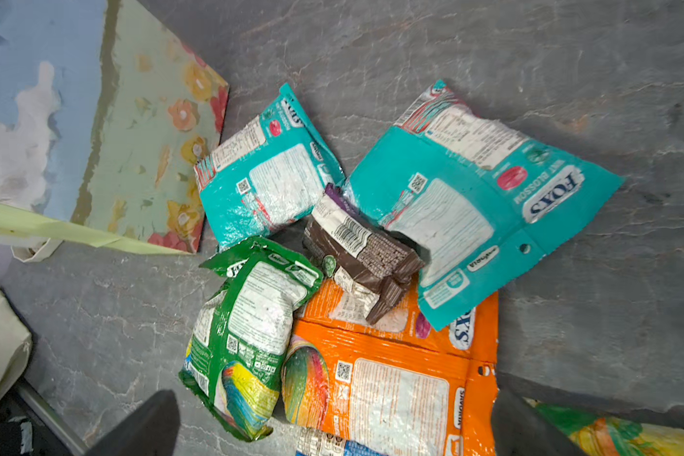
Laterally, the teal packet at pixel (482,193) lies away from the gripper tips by 9 cm right.
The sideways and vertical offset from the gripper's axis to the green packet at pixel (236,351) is 8 cm left and 12 cm down.
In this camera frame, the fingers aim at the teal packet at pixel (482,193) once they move up.
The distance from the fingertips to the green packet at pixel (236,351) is 19 cm.
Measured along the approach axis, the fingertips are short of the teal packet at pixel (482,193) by 12 cm.
